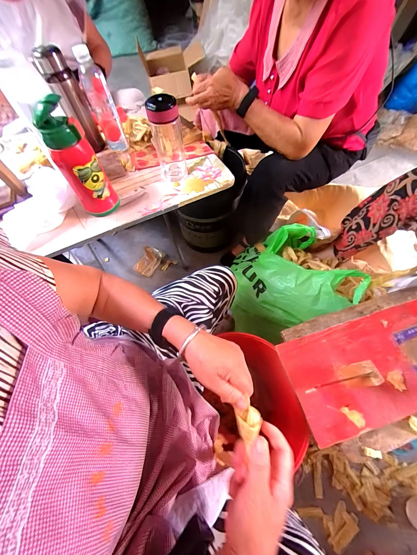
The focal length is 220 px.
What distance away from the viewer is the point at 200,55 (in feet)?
6.07

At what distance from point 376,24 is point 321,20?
126 millimetres

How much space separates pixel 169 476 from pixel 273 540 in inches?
6.47

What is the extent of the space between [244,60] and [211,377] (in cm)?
104.2

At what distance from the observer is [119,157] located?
671 millimetres

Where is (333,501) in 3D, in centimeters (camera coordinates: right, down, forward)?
(36.0, 64.6, 62.6)

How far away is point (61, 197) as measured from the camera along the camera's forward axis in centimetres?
53.8

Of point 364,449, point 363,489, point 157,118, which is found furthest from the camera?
point 363,489

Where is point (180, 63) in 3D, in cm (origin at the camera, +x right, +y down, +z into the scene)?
(-25.1, -189.8, 192.0)

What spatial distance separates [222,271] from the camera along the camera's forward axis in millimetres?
499

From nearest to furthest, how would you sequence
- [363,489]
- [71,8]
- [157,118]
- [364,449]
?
[364,449] < [157,118] < [363,489] < [71,8]

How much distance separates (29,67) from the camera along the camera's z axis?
42.9 centimetres

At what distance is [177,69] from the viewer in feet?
6.34

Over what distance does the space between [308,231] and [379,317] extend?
42.2 centimetres

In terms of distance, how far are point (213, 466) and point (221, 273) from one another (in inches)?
13.73

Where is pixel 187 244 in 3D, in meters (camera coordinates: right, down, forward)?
(-0.108, -0.169, 1.123)

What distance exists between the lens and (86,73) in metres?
0.57

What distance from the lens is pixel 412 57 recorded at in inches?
48.93

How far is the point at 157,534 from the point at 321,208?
1.09 m

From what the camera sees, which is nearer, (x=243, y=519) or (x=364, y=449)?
(x=243, y=519)

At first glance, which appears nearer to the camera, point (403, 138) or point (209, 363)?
point (209, 363)

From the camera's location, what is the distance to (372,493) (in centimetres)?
63.0
